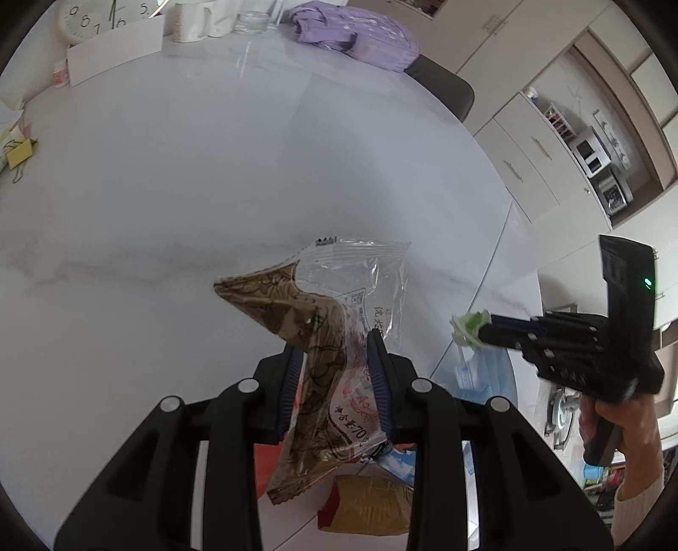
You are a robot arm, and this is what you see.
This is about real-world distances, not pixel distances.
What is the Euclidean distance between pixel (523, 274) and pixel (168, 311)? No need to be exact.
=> 53 centimetres
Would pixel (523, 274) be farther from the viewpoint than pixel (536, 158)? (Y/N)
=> N
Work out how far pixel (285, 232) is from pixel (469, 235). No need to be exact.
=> 27 centimetres
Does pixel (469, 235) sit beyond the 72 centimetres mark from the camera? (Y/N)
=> N
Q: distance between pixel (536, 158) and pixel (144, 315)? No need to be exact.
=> 208 centimetres
